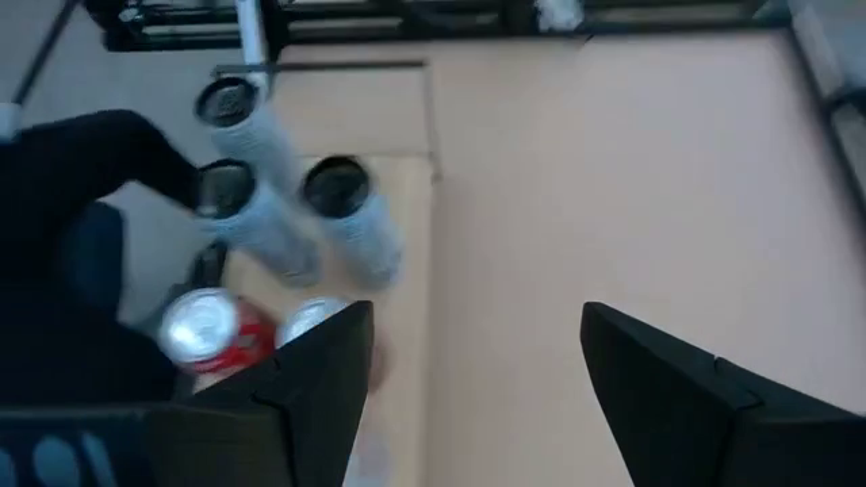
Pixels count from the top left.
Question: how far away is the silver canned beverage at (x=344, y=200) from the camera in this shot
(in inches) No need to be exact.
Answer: About 12 in.

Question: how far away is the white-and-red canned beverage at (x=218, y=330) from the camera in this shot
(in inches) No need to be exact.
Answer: About 11 in.

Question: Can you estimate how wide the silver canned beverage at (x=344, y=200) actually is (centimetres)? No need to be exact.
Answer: About 5 cm.

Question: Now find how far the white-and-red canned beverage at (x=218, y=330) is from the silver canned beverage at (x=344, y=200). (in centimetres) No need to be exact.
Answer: About 12 cm.

